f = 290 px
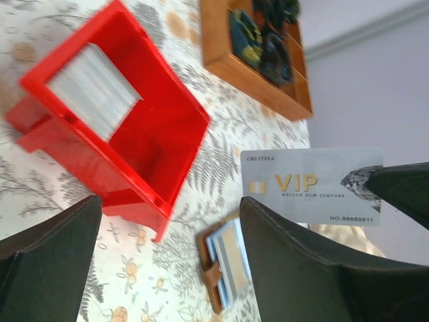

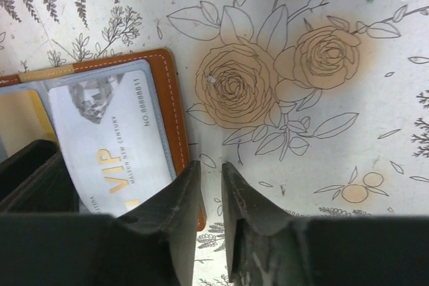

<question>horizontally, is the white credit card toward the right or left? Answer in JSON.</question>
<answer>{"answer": "left"}</answer>
